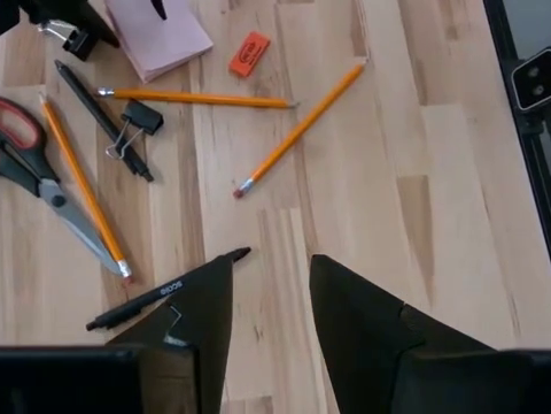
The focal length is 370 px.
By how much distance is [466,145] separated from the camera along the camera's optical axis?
384 millimetres

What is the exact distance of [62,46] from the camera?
327mm

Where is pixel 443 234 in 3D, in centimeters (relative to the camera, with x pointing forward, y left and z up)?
(36.5, -15.8, -2.6)

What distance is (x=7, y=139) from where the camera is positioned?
0.304 metres

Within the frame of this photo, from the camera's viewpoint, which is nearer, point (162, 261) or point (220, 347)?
point (220, 347)

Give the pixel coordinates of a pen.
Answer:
(168,292)

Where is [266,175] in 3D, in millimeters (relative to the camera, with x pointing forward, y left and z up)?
(347, 9, 29)

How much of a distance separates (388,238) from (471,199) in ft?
0.308

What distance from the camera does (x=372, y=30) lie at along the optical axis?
1.286 ft

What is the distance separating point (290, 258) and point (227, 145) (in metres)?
0.119

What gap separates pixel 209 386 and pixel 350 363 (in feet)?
0.098

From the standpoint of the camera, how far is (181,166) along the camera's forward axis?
335mm

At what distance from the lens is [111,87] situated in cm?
33.7

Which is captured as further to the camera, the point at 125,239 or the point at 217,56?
the point at 217,56

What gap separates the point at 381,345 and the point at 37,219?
0.331 m

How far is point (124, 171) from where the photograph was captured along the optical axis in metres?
0.325

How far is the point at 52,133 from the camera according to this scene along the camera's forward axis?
0.320m

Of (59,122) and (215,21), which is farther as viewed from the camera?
(215,21)
